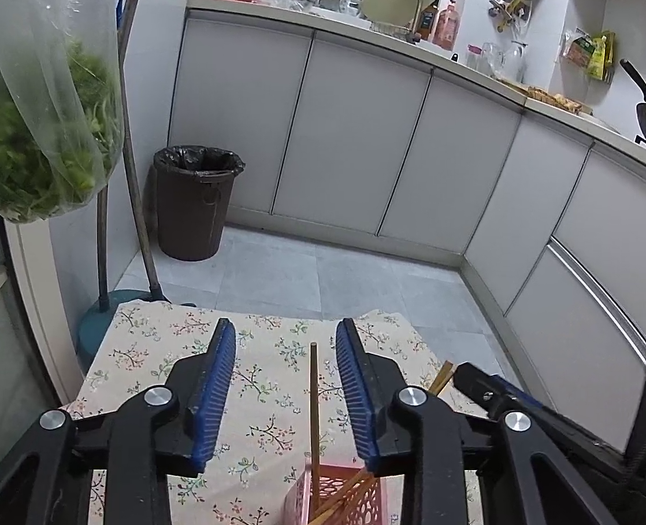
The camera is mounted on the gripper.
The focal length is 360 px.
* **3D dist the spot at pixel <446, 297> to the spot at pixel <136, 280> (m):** 1.07
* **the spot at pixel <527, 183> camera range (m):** 1.07
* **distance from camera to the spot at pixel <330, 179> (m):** 1.20
